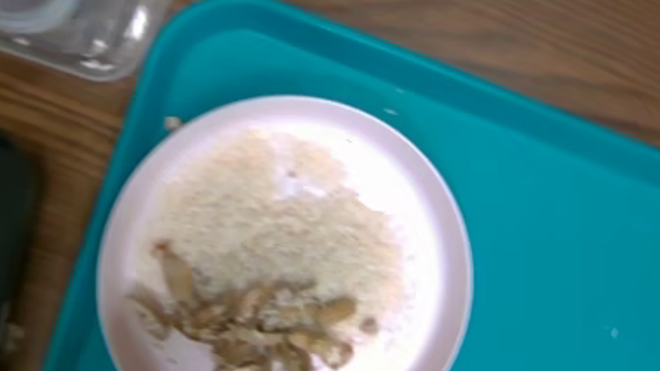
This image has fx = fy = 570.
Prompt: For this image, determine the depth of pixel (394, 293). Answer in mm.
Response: 303 mm from the camera.

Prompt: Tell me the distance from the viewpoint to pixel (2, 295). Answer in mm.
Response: It's roughly 275 mm from the lens.

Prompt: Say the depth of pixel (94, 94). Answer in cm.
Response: About 28.6 cm.

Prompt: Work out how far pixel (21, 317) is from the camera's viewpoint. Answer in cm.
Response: The depth is 28.0 cm.

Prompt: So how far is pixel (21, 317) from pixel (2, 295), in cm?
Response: Straight line: 1.5 cm.

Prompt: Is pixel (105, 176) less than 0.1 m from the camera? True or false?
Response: false

